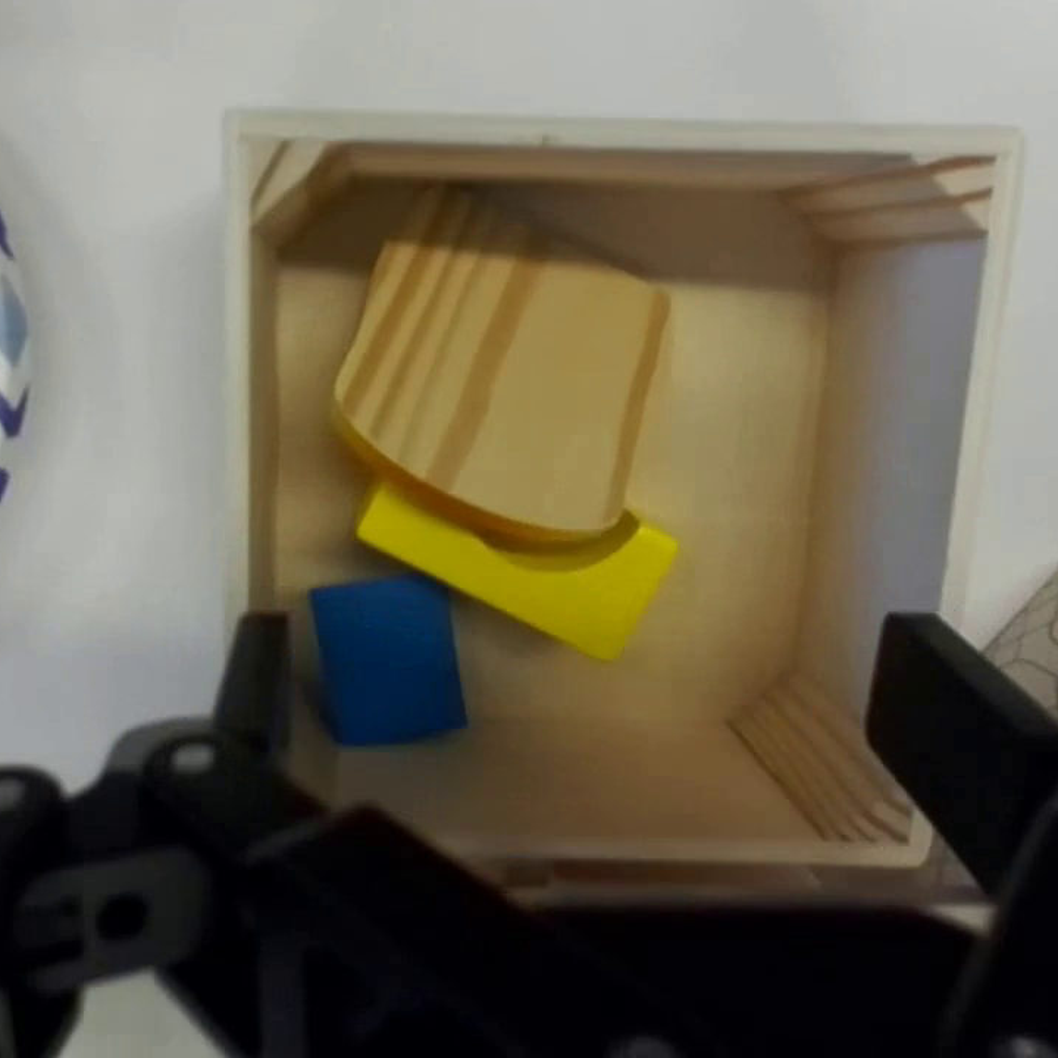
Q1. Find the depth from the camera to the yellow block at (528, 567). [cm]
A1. 21.7

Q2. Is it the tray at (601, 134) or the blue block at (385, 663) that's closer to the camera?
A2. tray

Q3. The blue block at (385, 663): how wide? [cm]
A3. 3.0

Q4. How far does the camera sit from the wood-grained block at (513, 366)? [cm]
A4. 21.2

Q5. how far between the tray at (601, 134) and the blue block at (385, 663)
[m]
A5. 0.115

